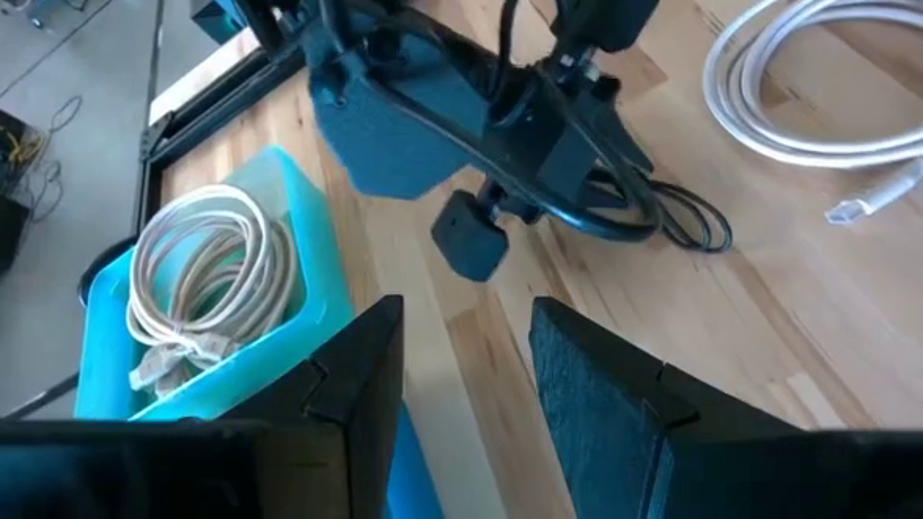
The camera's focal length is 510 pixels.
* **sideways alignment to the teal bin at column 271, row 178:** 15.8 centimetres to the left
* **forward reach from fingertips to the teal bin:** 37.1 centimetres
